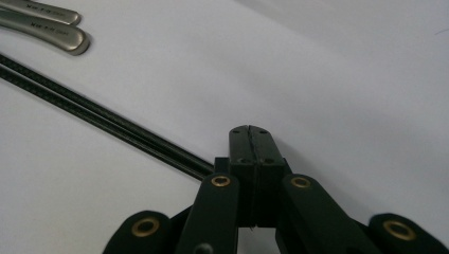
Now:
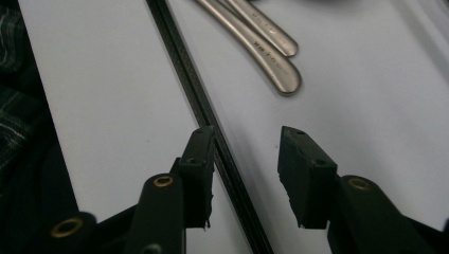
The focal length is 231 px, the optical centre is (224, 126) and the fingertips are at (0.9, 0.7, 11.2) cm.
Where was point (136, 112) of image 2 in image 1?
out of view
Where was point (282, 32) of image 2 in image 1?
[58, 9]
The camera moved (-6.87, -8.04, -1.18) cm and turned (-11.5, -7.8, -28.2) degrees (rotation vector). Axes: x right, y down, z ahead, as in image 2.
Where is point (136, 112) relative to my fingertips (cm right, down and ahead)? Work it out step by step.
Same point in image 1: out of view, so can't triangulate
Estimated depth ≈ 14.1 cm
Right of the camera = (x - centre x) · depth / focal length = (136 - 224) · 14.1 / 231 = -5.4 cm
Down from the camera = (y - centre y) · depth / focal length = (112 - 126) · 14.1 / 231 = -0.9 cm
From the fingertips = (right, down, depth) - fingertips = (-5.4, -0.9, 14.1) - (0.9, 0.7, 11.2) = (-6.3, -1.6, 2.9) cm
Would the fingertips close on that exact spot? no
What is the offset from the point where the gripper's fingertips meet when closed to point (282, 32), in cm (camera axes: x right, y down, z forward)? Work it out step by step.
Same point in image 1: (58, 9)
Lens distortion: small
With the camera's turn undone = (58, 9) rotated by (11.5, 7.8, 28.2) degrees = (169, -111)
Shift in y = -111 - 32 = -143 px
Pixels from centre = -111 - 126 = -237 px
Depth = (focal length · move down - pixels from centre · move ahead) / shift = (231 · (-8.04) - (-237) · (-1.18)) / (-143) = (-1857.24 - 279.66) / (-143) = -2136.9 / (-143) = 14.9 cm
Right of the camera = (x - centre x) · depth / focal length = (282 - 224) · 14.9 / 231 = 3.7 cm
Down from the camera = (y - centre y) · depth / focal length = (32 - 126) · 14.9 / 231 = -6.1 cm
From the fingertips = (right, down, depth) - fingertips = (3.7, -6.1, 14.9) - (0.9, 0.7, 11.2) = (2.8, -6.8, 3.7) cm
Would the fingertips close on that exact spot? no
